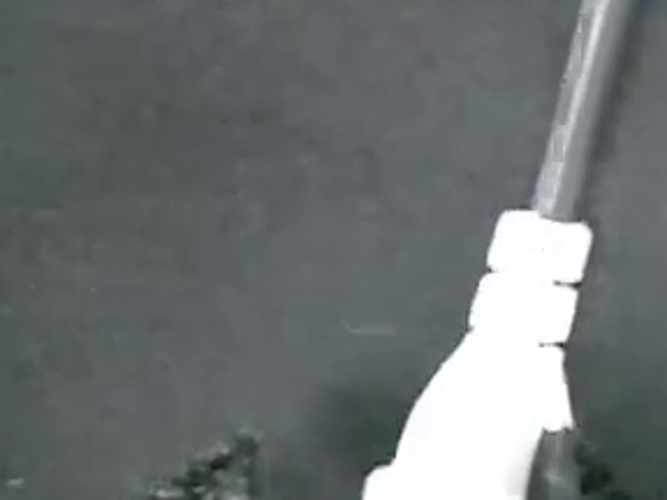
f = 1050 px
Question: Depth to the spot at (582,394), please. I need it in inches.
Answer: 4.9 inches

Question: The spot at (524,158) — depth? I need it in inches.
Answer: 4.7 inches

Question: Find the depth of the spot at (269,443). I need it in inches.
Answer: 5.1 inches

